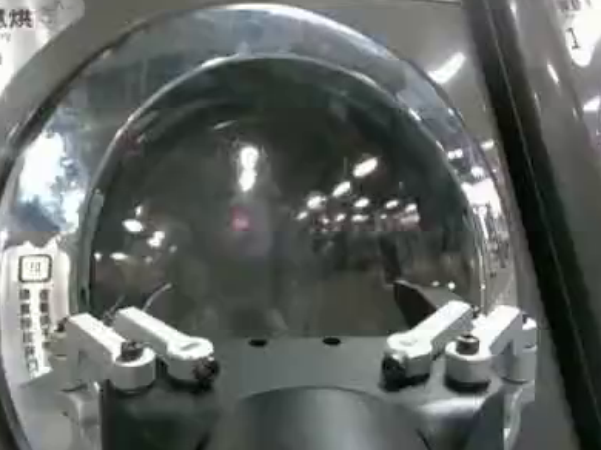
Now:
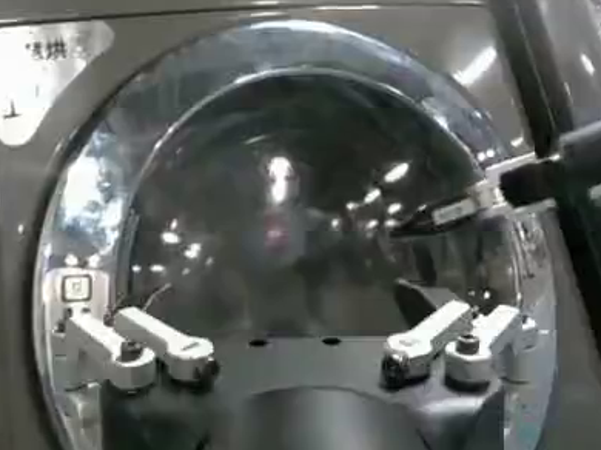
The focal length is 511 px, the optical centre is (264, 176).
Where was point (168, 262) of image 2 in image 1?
[131, 250]
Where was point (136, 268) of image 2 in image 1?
[97, 256]
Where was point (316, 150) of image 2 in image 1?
[287, 138]
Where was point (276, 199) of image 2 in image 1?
[244, 188]
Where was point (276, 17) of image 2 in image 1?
[252, 0]
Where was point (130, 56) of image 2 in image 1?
[99, 30]
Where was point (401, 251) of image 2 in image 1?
[368, 246]
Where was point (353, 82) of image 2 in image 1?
[330, 71]
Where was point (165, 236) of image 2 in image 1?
[128, 223]
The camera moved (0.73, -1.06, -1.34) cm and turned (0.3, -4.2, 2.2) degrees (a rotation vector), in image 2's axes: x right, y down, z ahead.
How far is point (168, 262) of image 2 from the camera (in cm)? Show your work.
In image 1: (131, 250)
Lens distortion: small
With the camera's turn undone = (131, 250) rotated by (-0.3, 4.2, -2.2) degrees = (173, 256)
Shift in y = 256 - 262 = -6 px, too small to triangulate
Estimated depth ≈ 49.2 cm
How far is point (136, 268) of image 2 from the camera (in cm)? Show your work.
In image 1: (97, 256)
Lens distortion: small
With the camera's turn undone = (97, 256) rotated by (-0.3, 4.2, -2.2) degrees = (141, 263)
Shift in x = 141 - 136 = 5 px, too small to triangulate
Estimated depth ≈ 47.3 cm
